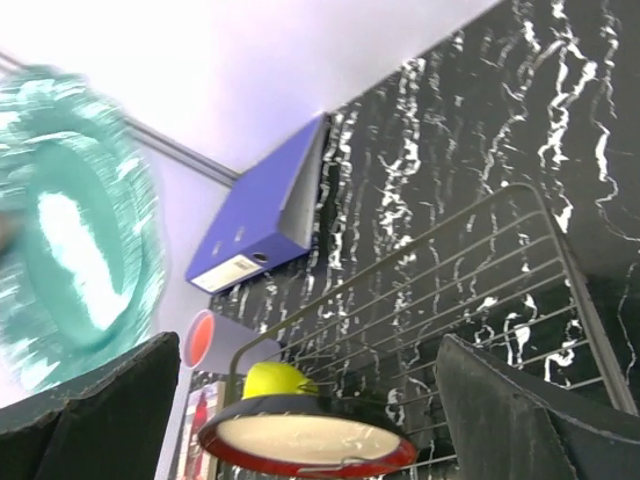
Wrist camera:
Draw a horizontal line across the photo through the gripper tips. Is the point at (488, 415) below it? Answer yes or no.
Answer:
Yes.
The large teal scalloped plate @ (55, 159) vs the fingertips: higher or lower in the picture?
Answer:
In the picture, the large teal scalloped plate @ (55, 159) appears higher than the fingertips.
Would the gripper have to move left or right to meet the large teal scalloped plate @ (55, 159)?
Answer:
Left, no doubt.
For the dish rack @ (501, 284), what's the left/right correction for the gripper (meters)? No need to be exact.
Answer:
Roughly 0.19 meters right for the dish rack @ (501, 284).
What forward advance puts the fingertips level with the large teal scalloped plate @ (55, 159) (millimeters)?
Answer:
Something like 141 millimeters.
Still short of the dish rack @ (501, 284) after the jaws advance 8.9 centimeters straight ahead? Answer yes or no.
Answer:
yes
